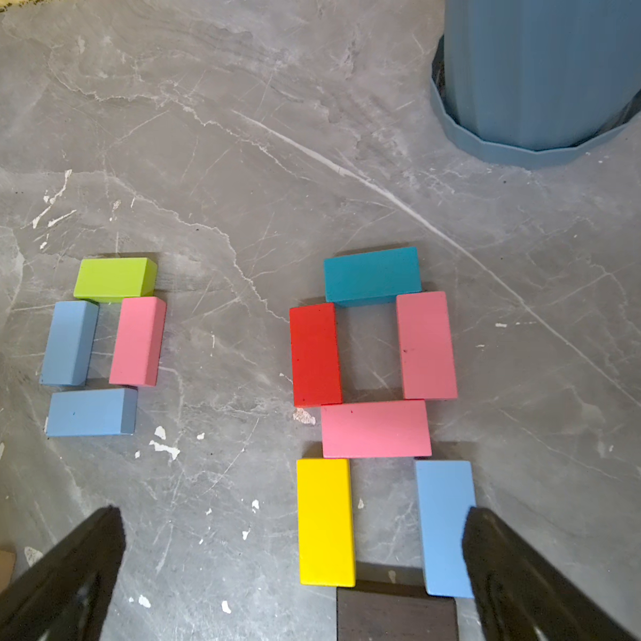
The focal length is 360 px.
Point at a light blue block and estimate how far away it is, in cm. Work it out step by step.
Position in the image: (365, 279)
Edge pixels: (325, 284), (419, 271)
Apparent size = √((419 - 325)² + (284 - 271)²) = 95 px
Actual size ≈ 5.8 cm
Depth = focal length · actual size / apparent size = 360 · 5.8 / 95 = 22.0 cm
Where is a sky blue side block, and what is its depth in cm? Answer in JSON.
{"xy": [443, 477], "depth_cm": 19.3}
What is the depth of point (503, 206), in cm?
23.8
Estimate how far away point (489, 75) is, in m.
0.20
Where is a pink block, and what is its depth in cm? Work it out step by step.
Position in the image: (368, 430)
Edge pixels: (323, 433), (428, 427)
Apparent size = √((428 - 323)² + (433 - 427)²) = 105 px
Actual size ≈ 5.8 cm
Depth = focal length · actual size / apparent size = 360 · 5.8 / 105 = 19.9 cm
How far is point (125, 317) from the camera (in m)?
0.27
